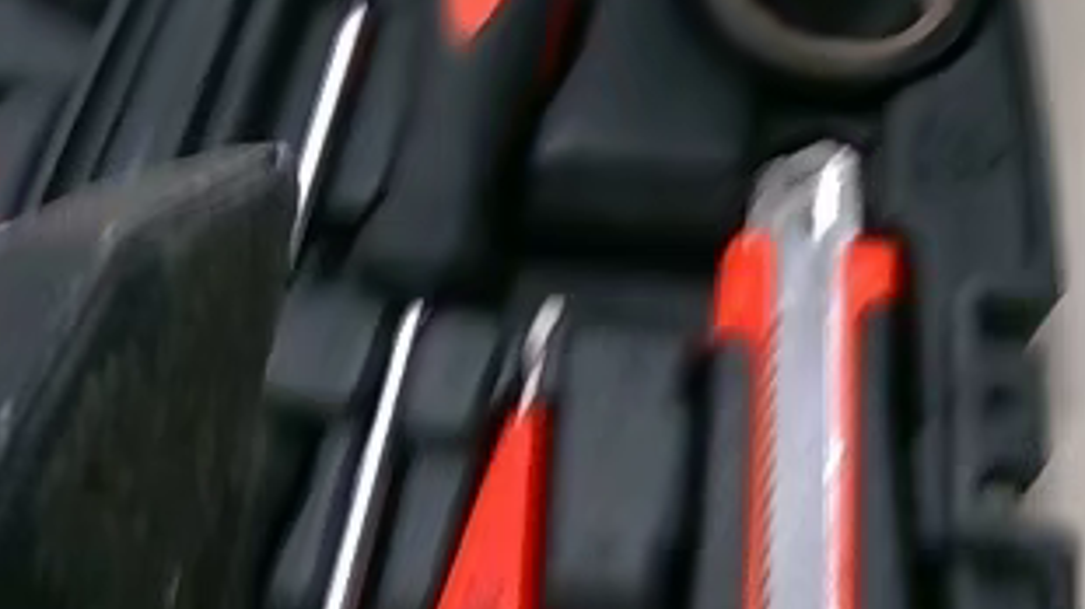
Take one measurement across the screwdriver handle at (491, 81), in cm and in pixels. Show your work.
Physical size ≈ 2.0 cm
Endpoints: (418, 61), (533, 93)
Apparent size = √((533 - 418)² + (93 - 61)²) = 119 px
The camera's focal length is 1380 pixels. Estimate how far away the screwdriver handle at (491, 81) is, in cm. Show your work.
Distance = focal length · physical size / apparent size = 1380 · 2.0 / 119 = 23.2 cm
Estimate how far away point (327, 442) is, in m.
0.199
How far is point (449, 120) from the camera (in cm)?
22.2
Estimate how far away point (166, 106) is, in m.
0.223
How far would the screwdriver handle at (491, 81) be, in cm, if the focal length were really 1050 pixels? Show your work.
Distance = focal length · physical size / apparent size = 1050 · 2.0 / 119 = 17.6 cm
